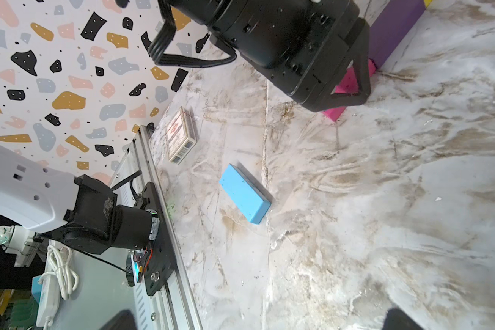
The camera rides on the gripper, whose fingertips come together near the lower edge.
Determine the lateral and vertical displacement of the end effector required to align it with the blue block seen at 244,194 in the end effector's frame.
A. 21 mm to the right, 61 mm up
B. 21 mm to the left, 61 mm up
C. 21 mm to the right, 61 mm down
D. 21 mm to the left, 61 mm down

D

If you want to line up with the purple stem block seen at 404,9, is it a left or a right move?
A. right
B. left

A

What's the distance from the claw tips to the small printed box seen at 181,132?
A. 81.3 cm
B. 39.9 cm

B

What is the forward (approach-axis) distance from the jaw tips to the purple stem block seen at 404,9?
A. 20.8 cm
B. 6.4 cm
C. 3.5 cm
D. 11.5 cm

A

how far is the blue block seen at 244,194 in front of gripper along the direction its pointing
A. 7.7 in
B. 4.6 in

A

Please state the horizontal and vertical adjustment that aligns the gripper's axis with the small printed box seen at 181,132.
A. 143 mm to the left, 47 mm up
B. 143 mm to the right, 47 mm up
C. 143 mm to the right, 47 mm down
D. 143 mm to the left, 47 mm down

D

